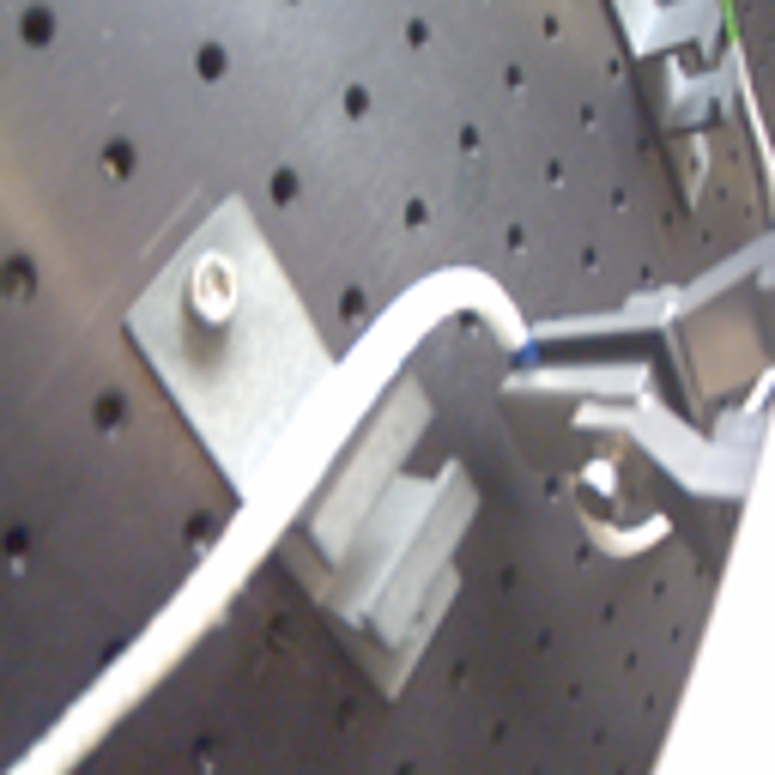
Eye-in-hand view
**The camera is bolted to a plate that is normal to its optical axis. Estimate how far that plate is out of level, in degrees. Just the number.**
37

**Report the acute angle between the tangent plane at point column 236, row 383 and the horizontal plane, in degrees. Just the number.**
1

